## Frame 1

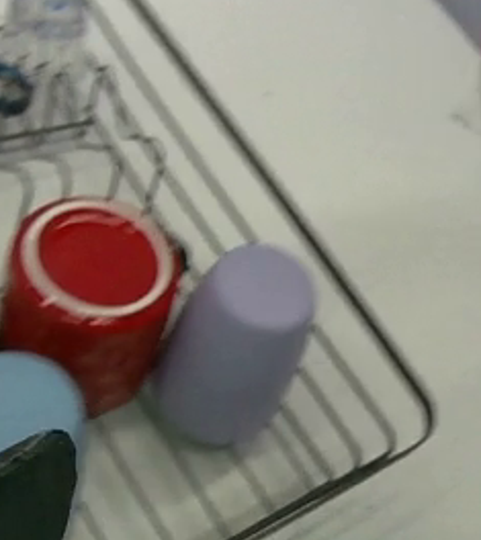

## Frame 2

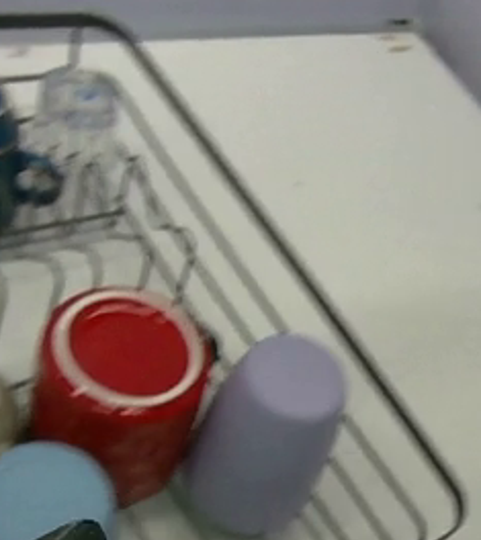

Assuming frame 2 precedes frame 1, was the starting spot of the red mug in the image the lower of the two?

yes

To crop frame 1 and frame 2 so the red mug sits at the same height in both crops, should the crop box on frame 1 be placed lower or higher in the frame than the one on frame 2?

higher

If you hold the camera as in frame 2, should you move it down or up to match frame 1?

down

